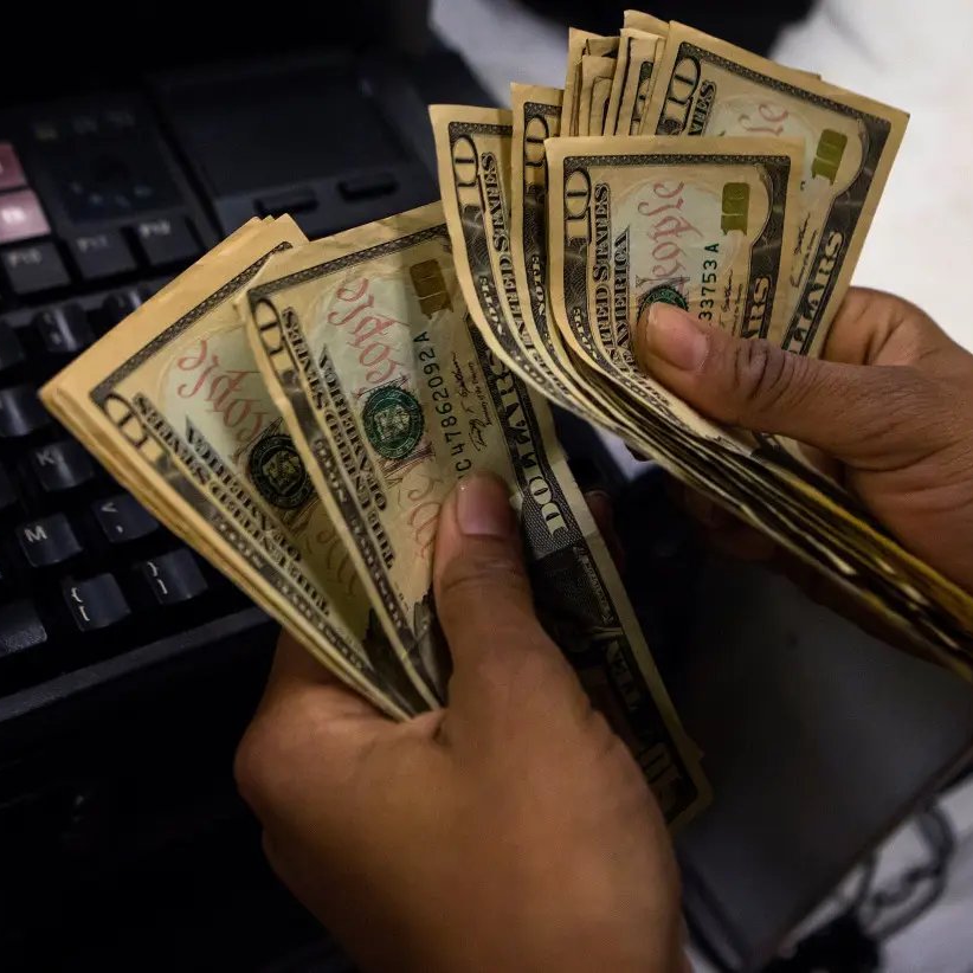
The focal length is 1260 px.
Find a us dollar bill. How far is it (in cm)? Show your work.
Position in the image: (439, 431)
Edges: (300, 252), (693, 812)
Apparent size = √((693 − 300)² + (812 − 252)²) = 684 px
Real size ≈ 14.3 cm
Depth = focal length × real size ÷ apparent size = 1260 × 14.3 ÷ 684 = 26.3 cm
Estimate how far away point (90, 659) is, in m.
0.253
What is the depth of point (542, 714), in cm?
23.1
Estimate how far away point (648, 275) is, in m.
0.272
